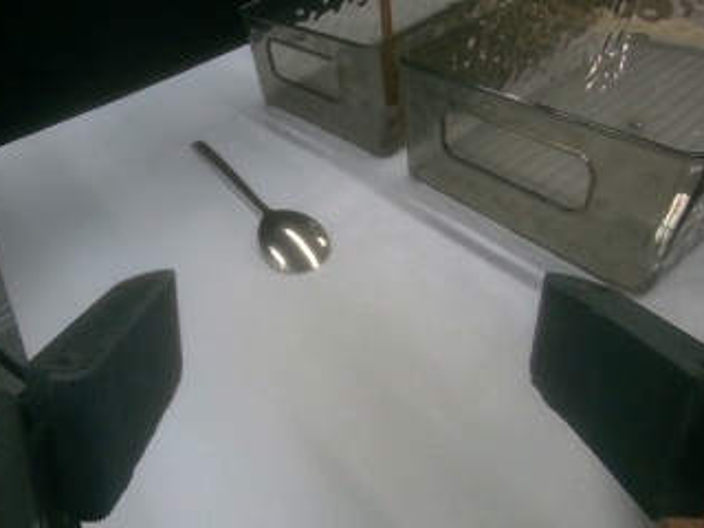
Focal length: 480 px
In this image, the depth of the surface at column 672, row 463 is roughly 71 mm.
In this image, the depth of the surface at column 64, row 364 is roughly 60 mm.
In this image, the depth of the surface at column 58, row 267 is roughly 287 mm.
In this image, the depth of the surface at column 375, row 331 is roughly 231 mm.
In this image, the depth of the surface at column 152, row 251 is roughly 287 mm.
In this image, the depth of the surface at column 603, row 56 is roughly 391 mm.
